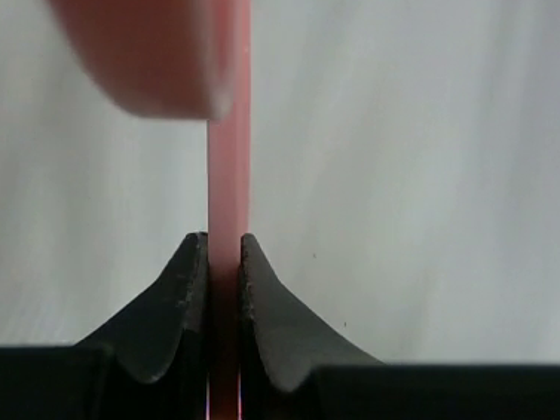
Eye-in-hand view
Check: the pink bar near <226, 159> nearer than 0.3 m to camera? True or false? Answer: true
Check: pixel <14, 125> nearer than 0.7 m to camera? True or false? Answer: true
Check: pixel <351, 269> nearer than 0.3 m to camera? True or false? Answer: false
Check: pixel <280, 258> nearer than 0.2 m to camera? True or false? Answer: false
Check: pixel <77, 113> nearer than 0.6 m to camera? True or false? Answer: true
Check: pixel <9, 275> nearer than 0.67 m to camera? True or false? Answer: true
